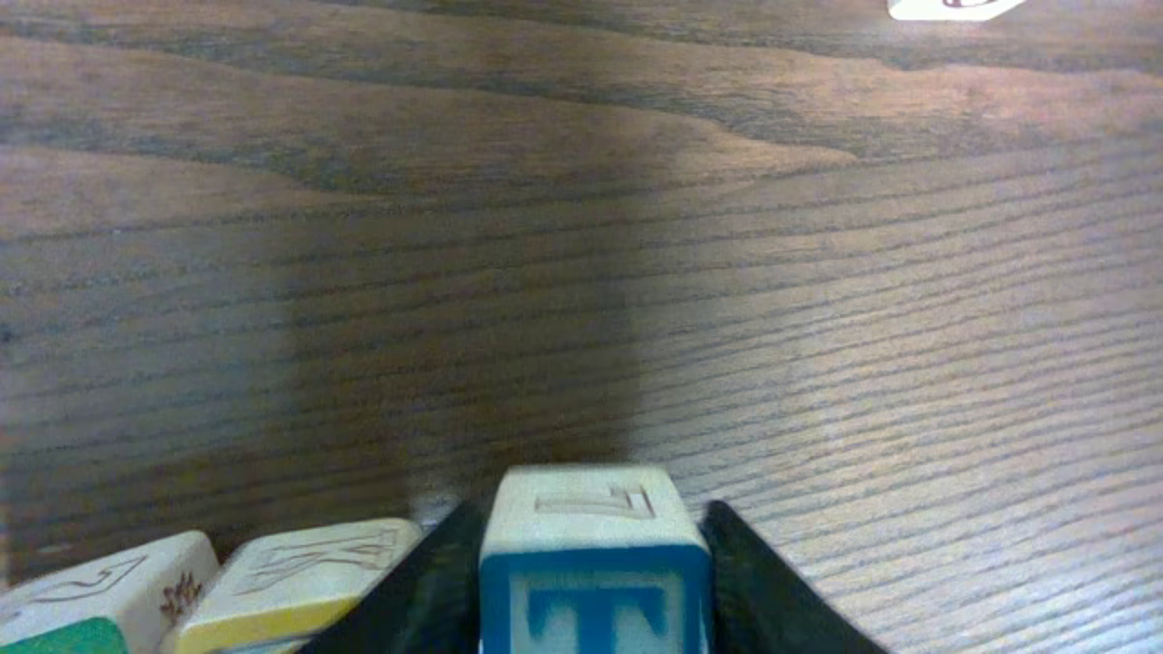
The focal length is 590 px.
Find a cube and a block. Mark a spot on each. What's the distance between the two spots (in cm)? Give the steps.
Cube: pixel (297, 578), depth ~ 8.5 cm
Block: pixel (595, 554), depth ~ 7.2 cm
Difference across the image ~ 4.4 cm
Depth difference = 8.5 - 7.2 = 1.3 cm
Total distance = sqrt(difference across the image**2 + depth difference**2) = sqrt(4.4**2 + 1.3**2) = 4.6 cm
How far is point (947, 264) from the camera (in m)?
0.140
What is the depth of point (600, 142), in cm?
11.8
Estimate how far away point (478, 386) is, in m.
0.113
